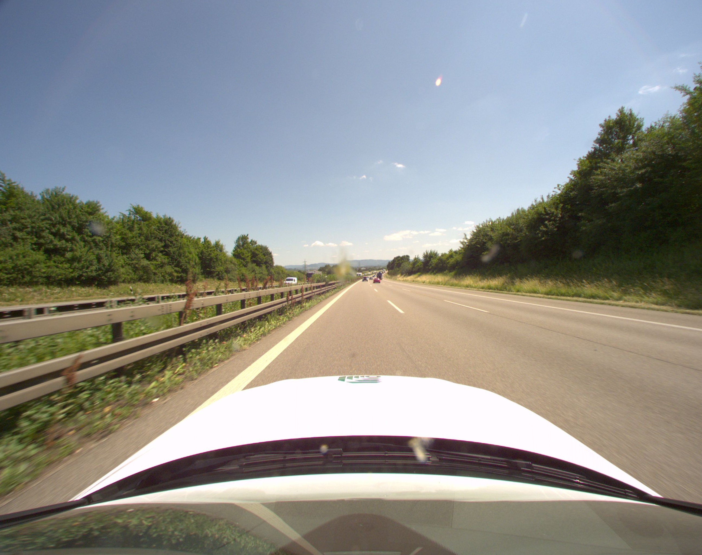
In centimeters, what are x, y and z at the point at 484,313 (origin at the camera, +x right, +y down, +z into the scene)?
(542, 155, 1107)

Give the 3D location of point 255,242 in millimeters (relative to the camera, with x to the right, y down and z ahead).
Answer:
(-26450, -8766, 69367)

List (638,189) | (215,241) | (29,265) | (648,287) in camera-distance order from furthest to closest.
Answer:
(215,241) → (29,265) → (638,189) → (648,287)

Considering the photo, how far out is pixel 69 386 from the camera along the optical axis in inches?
98.0

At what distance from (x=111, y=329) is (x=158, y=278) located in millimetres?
38202

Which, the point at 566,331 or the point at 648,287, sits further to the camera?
the point at 648,287

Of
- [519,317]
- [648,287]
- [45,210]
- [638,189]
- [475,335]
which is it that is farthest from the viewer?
[45,210]

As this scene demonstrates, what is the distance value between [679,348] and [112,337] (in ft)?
35.0

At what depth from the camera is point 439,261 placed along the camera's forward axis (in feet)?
223

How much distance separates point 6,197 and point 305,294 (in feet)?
99.4

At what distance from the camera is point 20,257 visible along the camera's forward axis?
2067 cm

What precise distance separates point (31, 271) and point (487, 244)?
5156cm

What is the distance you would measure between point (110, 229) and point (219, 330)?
33204 mm

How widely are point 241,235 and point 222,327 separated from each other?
6477 centimetres

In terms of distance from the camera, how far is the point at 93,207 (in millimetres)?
27226

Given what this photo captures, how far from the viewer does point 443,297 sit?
20.0 m

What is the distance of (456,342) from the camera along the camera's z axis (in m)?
6.16

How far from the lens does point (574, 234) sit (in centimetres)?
2591

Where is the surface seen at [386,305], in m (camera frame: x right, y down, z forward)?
(1.66, 1.61, 14.47)

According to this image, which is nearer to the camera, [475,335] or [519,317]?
[475,335]

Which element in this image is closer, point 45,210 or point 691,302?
point 691,302

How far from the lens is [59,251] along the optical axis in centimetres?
2428

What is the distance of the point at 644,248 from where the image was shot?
19.8 metres
